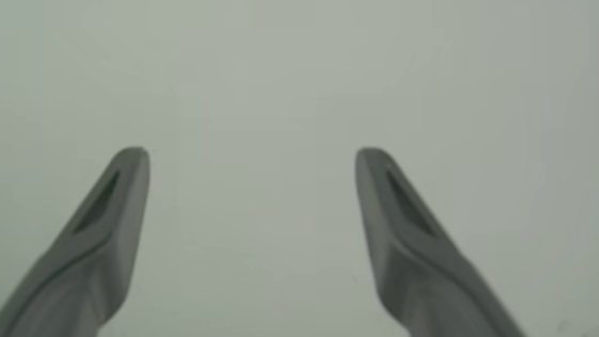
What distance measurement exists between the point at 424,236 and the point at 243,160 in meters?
0.43

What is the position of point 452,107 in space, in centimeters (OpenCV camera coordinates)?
(13.8, -5.8, 48.8)

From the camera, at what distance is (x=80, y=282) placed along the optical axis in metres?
0.07

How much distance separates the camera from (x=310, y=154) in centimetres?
50.5

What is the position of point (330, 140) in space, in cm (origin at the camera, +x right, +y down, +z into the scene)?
(2.9, -2.9, 50.1)

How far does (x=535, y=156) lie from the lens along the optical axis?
0.49m

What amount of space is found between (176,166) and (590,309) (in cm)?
41.8

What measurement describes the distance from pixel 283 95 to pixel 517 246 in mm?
261

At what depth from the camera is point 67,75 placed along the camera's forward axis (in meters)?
0.50

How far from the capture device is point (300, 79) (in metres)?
0.49

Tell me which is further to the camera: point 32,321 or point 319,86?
point 319,86

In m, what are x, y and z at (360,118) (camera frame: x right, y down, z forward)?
(0.056, -0.048, 0.494)

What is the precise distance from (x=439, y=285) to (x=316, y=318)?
480 millimetres

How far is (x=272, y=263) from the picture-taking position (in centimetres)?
53.1

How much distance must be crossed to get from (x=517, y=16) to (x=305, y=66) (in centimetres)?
19.0

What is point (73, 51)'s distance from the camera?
0.49 meters

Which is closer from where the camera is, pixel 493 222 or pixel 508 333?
pixel 508 333

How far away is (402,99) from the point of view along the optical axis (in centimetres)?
48.9

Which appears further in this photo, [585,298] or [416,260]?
[585,298]

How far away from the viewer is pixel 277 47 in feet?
1.59

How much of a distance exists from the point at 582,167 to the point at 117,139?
43.8 centimetres
